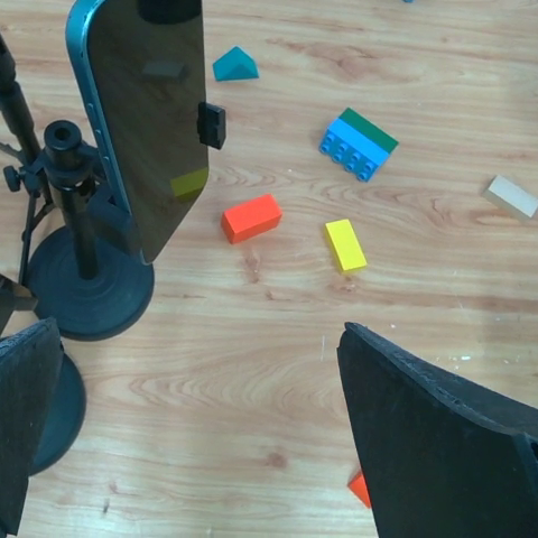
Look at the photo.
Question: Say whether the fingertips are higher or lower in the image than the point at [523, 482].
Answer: higher

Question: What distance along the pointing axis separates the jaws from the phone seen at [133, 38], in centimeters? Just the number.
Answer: 9

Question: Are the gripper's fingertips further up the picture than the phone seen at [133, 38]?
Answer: no

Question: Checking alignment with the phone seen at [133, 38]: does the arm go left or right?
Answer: left

